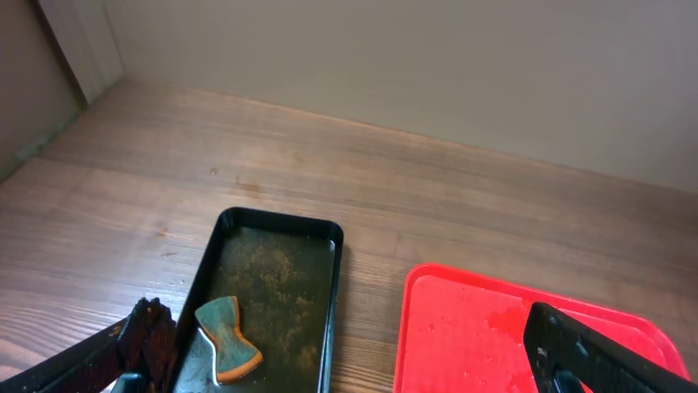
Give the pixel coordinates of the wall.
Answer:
(436, 66)

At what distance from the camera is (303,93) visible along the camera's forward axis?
0.741 metres

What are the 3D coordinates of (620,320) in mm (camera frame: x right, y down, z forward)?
(414, 189, 536)

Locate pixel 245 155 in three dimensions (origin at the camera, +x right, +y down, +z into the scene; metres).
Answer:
(-0.193, -0.077, 0.658)

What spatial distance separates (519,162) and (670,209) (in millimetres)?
323

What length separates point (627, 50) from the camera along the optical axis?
589 millimetres

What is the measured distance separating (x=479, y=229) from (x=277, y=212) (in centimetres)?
35.1

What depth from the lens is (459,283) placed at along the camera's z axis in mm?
543

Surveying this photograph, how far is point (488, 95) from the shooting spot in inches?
27.02

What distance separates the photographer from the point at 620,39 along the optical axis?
0.579 metres

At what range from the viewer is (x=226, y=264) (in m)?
0.508

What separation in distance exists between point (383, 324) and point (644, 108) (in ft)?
2.098

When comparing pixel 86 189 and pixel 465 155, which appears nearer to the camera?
pixel 86 189

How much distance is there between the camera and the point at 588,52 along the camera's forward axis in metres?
0.600

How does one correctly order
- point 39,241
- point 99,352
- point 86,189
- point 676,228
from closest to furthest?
point 99,352 < point 39,241 < point 86,189 < point 676,228

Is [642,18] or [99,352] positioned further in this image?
[642,18]

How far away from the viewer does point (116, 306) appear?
0.451 metres

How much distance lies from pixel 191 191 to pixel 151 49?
35.0 centimetres
